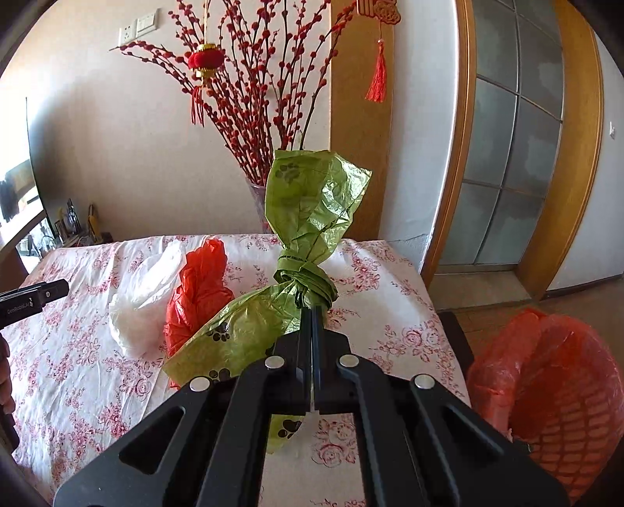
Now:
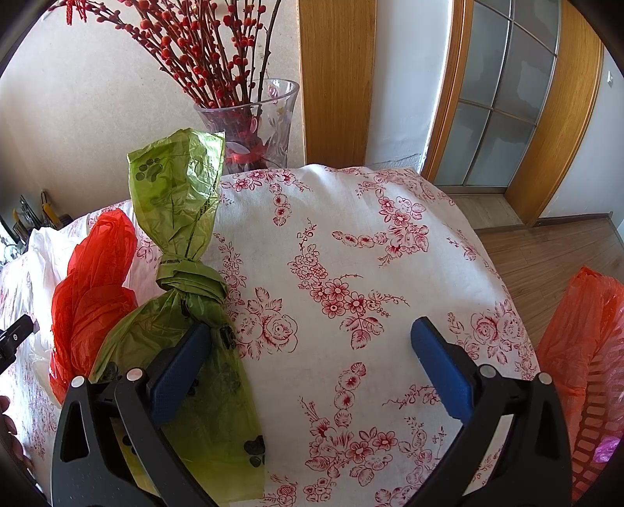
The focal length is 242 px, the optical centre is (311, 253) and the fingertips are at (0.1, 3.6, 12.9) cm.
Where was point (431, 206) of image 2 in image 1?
[387, 264]
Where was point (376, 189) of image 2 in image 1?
[352, 252]
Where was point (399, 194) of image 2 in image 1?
[366, 255]
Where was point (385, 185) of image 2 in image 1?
[359, 250]
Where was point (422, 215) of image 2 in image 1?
[377, 268]
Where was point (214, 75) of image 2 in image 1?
[263, 161]
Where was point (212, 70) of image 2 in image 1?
[262, 156]
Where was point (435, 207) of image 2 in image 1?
[391, 265]
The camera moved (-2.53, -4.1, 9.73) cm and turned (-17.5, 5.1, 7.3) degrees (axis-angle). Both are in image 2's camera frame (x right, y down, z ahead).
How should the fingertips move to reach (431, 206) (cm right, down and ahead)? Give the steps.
In image 1: (387, 264)
Lens distortion: too large to triangulate
Depth by eye ≈ 14.3 cm
Right of the camera ≈ 7.9 cm
Down from the camera ≈ -3.1 cm
Offset = (right, down, depth) - fingertips = (7.9, -3.1, 14.3) - (0.1, 3.6, 12.9) = (7.8, -6.7, 1.4) cm
Is that point where the fingertips would close? no
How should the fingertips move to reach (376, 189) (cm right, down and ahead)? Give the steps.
In image 1: (352, 252)
Lens distortion: small
Without the rotation = (352, 252) rotated by (17.5, -5.1, -7.3) degrees = (326, 172)
Shift in x = 326 - 376 = -50 px
Pixels from centre = 326 - 311 = 15 px
Depth = (focal length * move right - pixels from centre * move ahead) / shift = (242 * (-2.53) - 15 * 9.73) / (-50) = (-612.26 - 145.95) / (-50) = -758.21 / (-50) = 15.2 cm
Right of the camera ≈ 4.3 cm
Down from the camera ≈ -4.2 cm
Offset = (right, down, depth) - fingertips = (4.3, -4.2, 15.2) - (0.1, 3.6, 12.9) = (4.2, -7.8, 2.3) cm
Is that point where the fingertips would close? no
